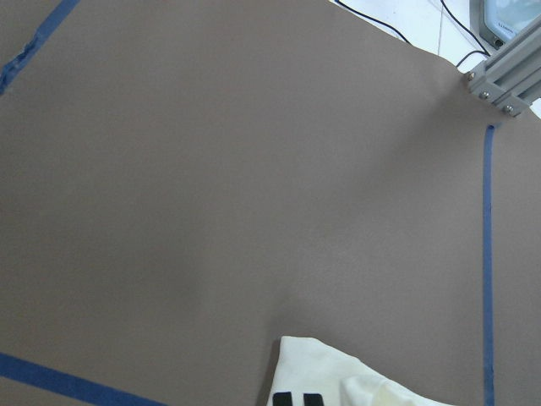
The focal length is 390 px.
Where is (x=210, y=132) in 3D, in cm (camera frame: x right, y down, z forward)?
(-4.6, -5.5, 29.6)

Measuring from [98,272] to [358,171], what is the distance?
214mm

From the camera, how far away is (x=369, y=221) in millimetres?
315

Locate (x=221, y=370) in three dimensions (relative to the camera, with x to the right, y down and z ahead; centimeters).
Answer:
(-2.9, 9.8, 23.3)

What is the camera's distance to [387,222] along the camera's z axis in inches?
12.64

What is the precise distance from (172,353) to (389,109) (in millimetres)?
286

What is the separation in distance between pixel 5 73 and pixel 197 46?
0.139 m

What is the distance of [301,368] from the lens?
0.813 feet

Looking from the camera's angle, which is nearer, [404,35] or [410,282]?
[410,282]

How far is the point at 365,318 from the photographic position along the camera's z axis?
0.919 feet

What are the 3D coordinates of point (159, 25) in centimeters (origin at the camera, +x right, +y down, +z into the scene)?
(-9.0, -14.5, 31.8)

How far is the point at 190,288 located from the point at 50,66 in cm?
18.2

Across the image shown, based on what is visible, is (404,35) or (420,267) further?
(404,35)

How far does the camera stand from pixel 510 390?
0.300m

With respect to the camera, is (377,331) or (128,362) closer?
(128,362)

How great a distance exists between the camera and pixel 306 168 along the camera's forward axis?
0.314 metres

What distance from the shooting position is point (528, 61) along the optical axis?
0.375 m

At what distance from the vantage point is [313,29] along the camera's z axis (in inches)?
15.01

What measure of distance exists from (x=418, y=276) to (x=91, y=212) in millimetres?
242

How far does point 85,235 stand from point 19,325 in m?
0.058

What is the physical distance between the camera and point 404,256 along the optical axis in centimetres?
31.4

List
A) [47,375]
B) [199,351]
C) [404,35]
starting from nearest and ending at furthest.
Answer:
[47,375], [199,351], [404,35]

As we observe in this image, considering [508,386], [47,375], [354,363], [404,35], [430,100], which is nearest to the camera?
[47,375]
